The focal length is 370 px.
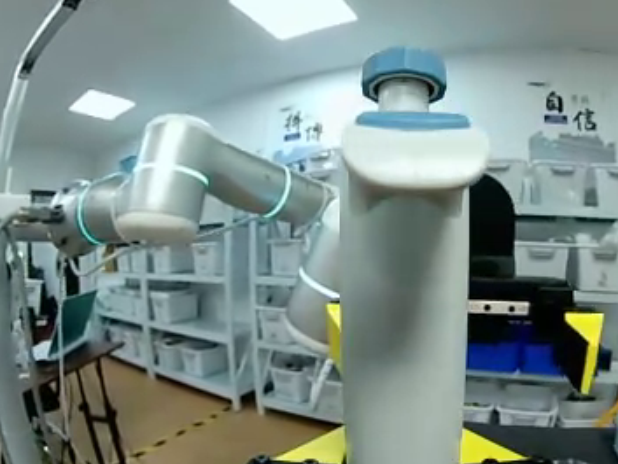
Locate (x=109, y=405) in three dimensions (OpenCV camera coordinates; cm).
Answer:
(-95.0, 69.7, 135.9)

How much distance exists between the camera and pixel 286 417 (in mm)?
2306

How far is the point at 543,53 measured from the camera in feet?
6.55

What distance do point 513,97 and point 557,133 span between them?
39.1 cm

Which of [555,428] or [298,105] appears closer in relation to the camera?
[555,428]

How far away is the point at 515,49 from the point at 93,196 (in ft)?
8.68

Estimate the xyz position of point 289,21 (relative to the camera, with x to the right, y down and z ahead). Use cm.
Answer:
(-20.9, -138.5, 217.1)

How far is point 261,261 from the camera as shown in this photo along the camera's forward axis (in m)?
2.71

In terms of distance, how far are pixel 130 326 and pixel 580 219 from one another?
13.437 feet

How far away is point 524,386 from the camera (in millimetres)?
1718

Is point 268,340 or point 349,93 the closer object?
point 268,340

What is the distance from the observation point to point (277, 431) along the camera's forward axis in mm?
2105

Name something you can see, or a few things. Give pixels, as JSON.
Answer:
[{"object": "pipette", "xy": [400, 410]}]

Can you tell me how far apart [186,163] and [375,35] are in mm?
2299

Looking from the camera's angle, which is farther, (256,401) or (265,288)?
(265,288)

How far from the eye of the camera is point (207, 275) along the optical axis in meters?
2.63

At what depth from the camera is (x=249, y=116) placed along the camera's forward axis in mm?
3272

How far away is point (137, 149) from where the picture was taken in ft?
13.89
